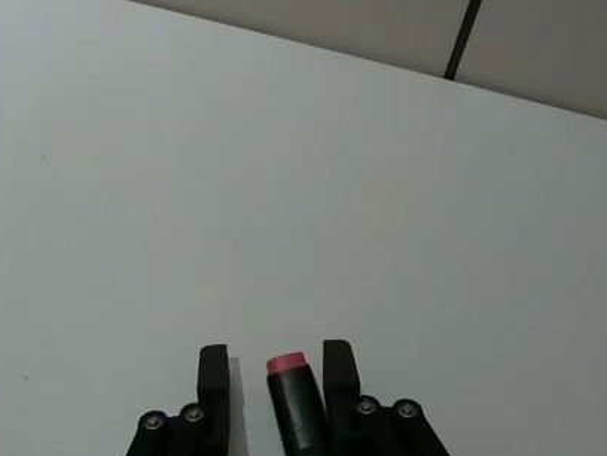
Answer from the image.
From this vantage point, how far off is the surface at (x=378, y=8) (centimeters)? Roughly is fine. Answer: Somewhere near 25 cm.
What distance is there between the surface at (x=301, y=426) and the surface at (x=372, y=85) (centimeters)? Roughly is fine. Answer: Around 16 cm.
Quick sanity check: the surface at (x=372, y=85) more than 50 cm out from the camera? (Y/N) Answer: N
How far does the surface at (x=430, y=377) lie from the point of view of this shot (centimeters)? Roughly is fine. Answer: About 21 cm from the camera.
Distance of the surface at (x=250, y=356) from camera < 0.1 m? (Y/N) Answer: N
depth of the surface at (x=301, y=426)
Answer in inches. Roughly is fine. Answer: The depth is 6 in.
